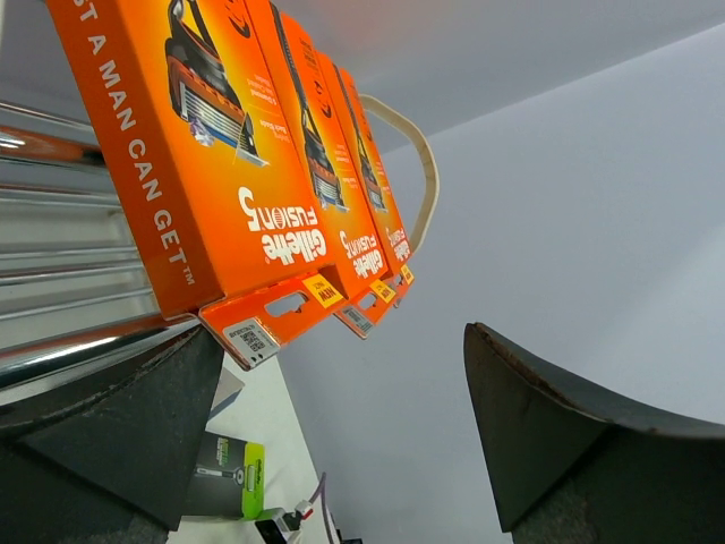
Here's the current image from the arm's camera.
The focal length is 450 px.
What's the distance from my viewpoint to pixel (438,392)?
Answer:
Estimated at 0.854 m.
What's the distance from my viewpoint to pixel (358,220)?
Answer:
Estimated at 0.298 m.
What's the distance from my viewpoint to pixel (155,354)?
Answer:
Estimated at 0.108 m.
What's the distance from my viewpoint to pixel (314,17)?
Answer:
Estimated at 0.347 m.
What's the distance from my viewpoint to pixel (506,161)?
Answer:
Estimated at 0.768 m.
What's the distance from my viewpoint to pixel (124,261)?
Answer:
Estimated at 0.574 m.
